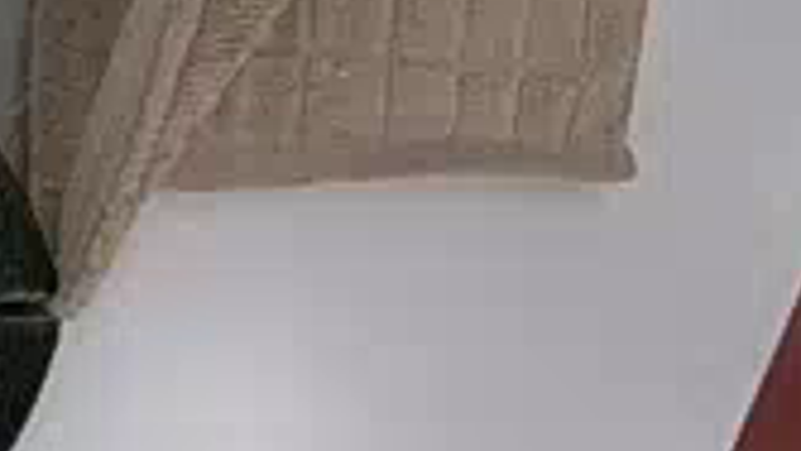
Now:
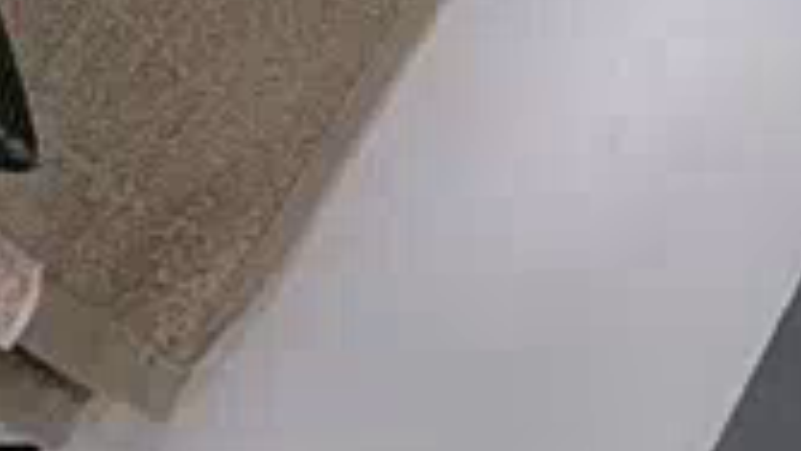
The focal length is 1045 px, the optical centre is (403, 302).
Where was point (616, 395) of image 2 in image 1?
[766, 246]
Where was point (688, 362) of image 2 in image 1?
out of view
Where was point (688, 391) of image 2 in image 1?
out of view
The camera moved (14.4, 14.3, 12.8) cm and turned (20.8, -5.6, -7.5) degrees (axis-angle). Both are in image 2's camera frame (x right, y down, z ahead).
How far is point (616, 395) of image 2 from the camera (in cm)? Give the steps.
Match in image 1: (766, 246)
Lens distortion: small
With the camera's turn undone = (766, 246) rotated by (-20.8, 5.6, 7.5) degrees = (889, 703)
Disparity in y = 703 - 395 = 308 px
Pixels from centre = 703 - 302 = 401 px
Depth = (focal length × move down - pixels from centre × move ahead) / disparity = (1045 × 14.3 - 401 × 12.8) / 308 = (14943.5 - 5132.8) / 308 = 9810.7 / 308 = 31.9 cm
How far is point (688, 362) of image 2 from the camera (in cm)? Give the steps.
Match in image 1: out of view, so can't triangulate
Estimated depth ≈ 33.5 cm
